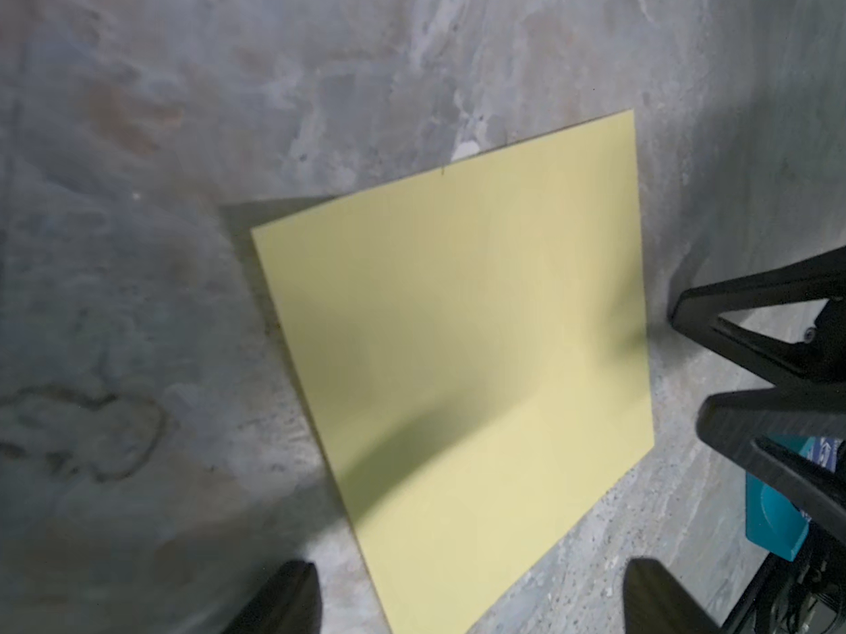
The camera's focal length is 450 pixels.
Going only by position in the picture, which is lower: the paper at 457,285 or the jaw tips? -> The jaw tips.
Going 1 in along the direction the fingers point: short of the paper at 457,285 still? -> Yes.
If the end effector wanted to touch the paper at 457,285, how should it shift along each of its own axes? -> Left by 0.1 in, up by 1.8 in and forward by 1.6 in.
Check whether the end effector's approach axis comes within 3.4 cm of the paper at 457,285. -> No.
